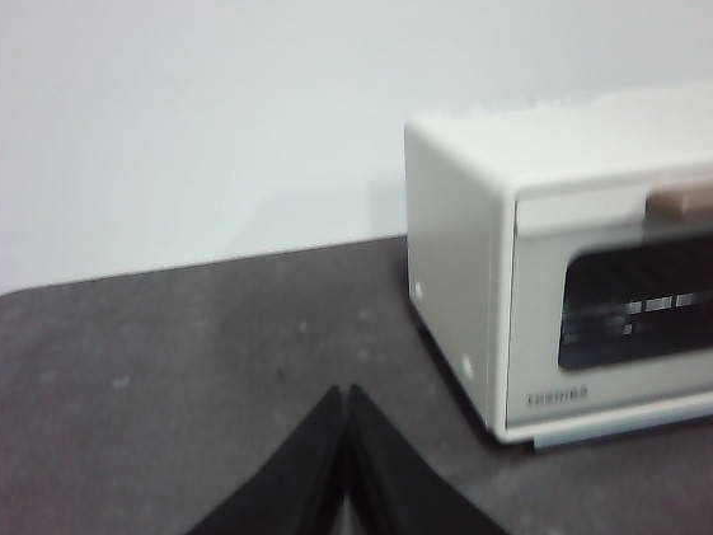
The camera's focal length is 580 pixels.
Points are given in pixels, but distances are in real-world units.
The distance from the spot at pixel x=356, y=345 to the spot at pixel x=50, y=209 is 413 millimetres.
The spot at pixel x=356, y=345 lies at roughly 554 millimetres from the camera.
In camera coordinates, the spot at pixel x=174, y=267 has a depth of 747 millimetres.
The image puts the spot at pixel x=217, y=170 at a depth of 702 millimetres.
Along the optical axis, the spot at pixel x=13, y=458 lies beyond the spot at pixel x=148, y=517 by 60 millimetres.
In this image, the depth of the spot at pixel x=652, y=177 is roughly 317 millimetres.
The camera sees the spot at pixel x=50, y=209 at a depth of 684 millimetres.
